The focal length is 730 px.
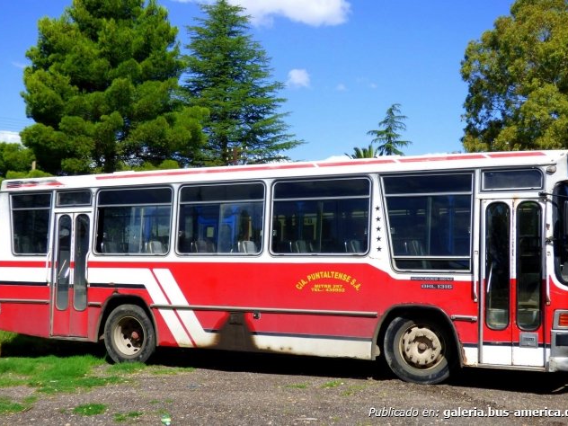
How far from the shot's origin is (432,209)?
31.1 feet

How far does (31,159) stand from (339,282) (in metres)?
18.5

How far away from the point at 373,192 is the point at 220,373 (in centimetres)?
352

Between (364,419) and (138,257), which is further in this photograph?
(138,257)

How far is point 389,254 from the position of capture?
31.7 feet

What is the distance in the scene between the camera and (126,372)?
35.5ft

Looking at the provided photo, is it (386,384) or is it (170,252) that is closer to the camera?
(386,384)

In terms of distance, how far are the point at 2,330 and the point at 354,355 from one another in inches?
263

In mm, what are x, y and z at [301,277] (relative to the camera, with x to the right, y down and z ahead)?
(247, 907, 10232)

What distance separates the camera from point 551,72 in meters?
24.2

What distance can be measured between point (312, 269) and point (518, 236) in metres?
2.85

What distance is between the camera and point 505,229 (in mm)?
8974

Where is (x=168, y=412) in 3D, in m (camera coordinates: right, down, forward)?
(-1.25, 2.17, 7.89)

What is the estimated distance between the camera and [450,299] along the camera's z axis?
9.13 meters

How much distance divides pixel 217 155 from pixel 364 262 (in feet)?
83.1

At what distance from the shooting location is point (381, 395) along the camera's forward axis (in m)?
8.66

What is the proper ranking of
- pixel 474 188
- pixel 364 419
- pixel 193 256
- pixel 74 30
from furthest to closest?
pixel 74 30, pixel 193 256, pixel 474 188, pixel 364 419

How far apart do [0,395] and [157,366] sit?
9.35 ft

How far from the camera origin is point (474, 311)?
8.97m

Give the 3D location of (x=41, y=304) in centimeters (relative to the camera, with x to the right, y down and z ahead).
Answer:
(-404, 152, 1219)

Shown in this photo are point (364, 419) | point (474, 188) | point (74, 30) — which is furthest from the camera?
point (74, 30)

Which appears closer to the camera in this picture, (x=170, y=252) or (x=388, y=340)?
(x=388, y=340)

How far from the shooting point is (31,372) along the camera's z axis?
1087cm
